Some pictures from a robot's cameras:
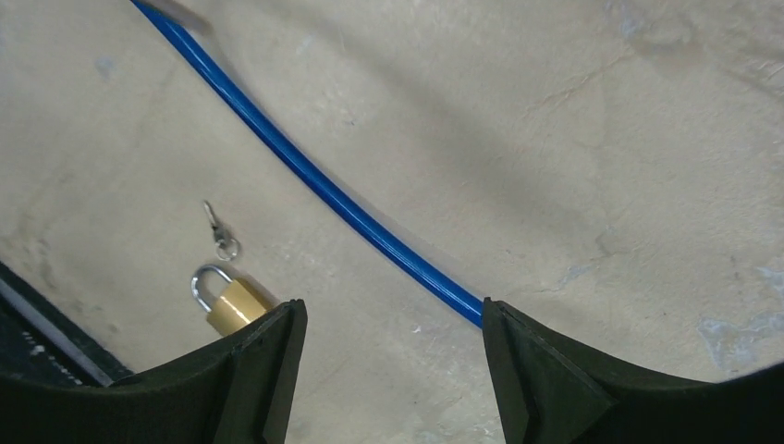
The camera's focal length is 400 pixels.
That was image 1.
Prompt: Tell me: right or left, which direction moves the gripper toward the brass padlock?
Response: left

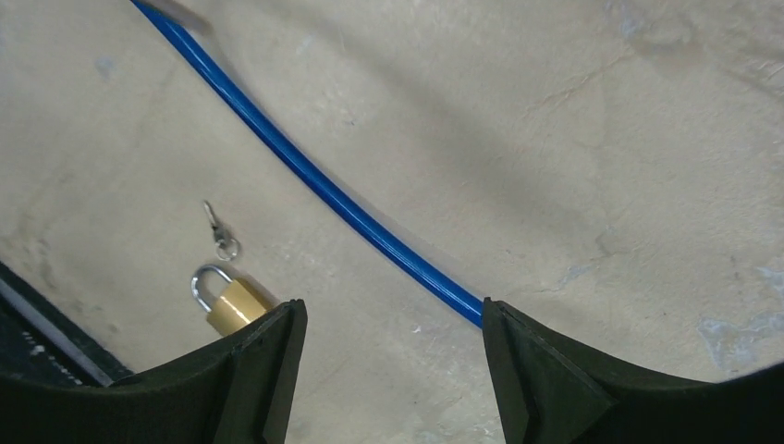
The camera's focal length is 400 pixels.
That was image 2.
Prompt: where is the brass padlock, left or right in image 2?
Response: left

